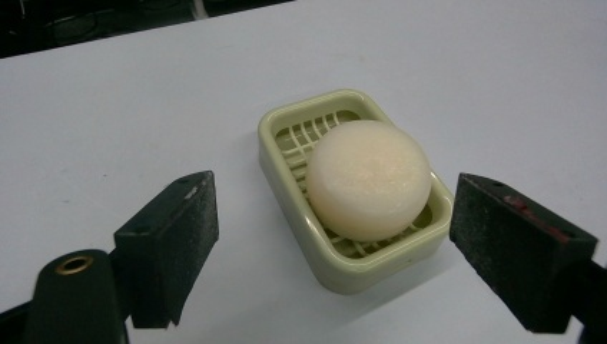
Q: Which has the larger depth value, the pale green soap dish at 282,135 or the round cream soap bar at 368,178?
A: pale green soap dish
Q: Width of the round cream soap bar at 368,178 greater than 2.7 centimetres?
A: yes
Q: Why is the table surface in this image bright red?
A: It is not red; it is whitish-grey.
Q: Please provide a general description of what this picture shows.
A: A rounded, cream-coloured object resembling a bar of soap rests in a pale green slotted dish on a light-coloured table, with the dark jaws of a gripper visible on either side.
